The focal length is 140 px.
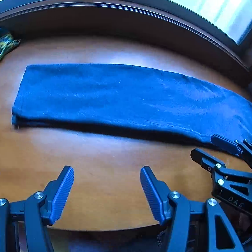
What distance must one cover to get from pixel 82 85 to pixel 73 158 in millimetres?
117

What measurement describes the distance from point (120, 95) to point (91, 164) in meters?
0.116

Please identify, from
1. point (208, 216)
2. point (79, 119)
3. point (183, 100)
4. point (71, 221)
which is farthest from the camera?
point (183, 100)

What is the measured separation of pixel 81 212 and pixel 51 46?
1.116ft

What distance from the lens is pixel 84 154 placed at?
0.558 ft

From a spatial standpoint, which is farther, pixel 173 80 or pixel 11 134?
pixel 173 80

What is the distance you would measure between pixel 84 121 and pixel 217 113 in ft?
0.952

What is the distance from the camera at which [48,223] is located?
5.4 centimetres

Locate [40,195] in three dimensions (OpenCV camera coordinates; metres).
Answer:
(-0.055, 0.045, 0.067)

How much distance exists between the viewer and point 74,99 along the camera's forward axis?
194 mm

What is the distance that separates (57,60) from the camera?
0.230 meters

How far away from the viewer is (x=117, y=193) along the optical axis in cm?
16.0

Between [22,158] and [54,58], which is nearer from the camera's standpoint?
[22,158]

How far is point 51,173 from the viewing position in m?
0.149

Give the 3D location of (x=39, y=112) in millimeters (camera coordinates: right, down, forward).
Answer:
(-124, -20, 168)

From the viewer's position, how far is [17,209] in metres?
0.052

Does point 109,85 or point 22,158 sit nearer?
point 22,158

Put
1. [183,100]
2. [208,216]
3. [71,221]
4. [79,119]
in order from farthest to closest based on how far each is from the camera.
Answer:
[183,100], [79,119], [71,221], [208,216]

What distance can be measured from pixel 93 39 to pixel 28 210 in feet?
1.169

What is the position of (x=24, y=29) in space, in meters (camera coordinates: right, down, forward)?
(-0.282, -0.295, 0.237)

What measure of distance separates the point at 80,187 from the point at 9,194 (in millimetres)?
109

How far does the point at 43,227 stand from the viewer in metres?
0.047

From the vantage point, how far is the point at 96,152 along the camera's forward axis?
175 mm
